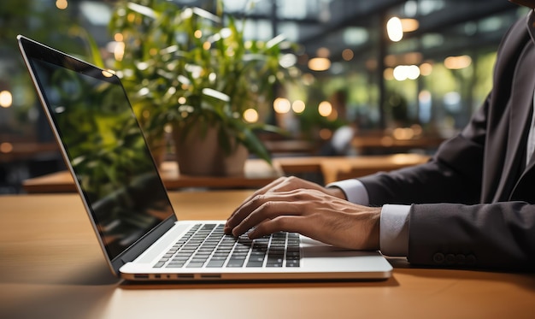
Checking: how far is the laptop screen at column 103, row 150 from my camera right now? Roughly 79.8 cm.
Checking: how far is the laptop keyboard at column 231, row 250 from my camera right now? Roughly 67.7 cm.
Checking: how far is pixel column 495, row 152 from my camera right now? Roughly 97.1 cm.
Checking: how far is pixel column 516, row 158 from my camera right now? Roughly 91.4 cm.
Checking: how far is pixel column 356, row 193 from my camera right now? Roughly 91.2 cm.
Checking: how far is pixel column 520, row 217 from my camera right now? Roughly 66.9 cm.
